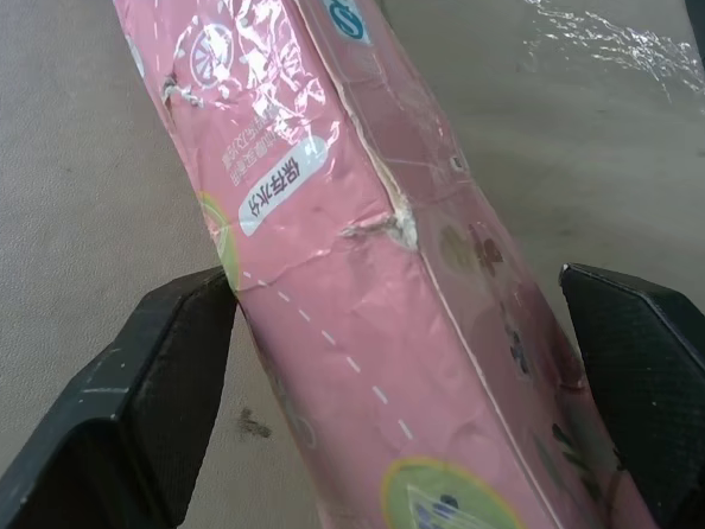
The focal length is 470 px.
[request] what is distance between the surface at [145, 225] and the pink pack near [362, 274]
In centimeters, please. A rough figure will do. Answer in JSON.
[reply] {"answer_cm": 8}
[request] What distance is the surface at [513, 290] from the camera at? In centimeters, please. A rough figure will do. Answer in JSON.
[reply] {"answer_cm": 8}
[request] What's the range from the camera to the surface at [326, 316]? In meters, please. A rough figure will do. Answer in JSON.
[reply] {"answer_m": 0.07}
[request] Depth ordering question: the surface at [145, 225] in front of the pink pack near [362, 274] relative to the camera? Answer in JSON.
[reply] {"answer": false}
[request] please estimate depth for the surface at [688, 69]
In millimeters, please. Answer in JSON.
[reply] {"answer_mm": 214}
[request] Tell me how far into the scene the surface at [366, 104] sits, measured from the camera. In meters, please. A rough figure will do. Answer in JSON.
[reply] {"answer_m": 0.07}
